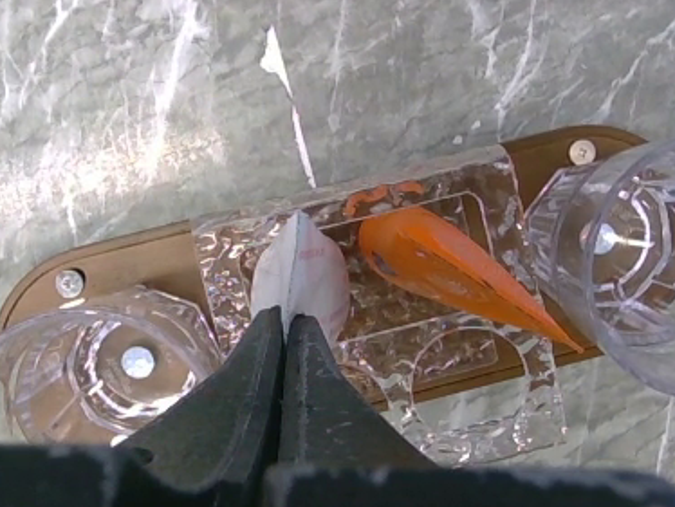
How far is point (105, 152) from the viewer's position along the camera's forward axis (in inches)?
12.30

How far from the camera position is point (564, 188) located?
28.7 centimetres

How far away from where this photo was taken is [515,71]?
0.321 m

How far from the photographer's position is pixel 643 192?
298 mm

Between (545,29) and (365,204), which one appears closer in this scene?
(365,204)

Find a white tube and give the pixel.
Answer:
[298,271]

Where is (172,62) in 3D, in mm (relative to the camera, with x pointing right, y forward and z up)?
(-73, 310, 85)

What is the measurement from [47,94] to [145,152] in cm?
4.9

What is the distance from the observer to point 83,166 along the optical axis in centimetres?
31.3

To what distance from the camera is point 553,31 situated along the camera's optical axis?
320mm

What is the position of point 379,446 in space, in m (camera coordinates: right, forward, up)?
(0.005, 0.081, -0.022)

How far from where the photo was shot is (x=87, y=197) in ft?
1.031

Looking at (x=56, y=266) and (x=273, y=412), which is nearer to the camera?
(x=273, y=412)

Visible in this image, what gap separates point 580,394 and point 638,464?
1.88 inches

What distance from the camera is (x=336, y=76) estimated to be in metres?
0.316

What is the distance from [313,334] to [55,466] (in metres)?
0.094

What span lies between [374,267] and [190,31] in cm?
15.2

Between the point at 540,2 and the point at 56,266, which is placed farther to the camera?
the point at 540,2
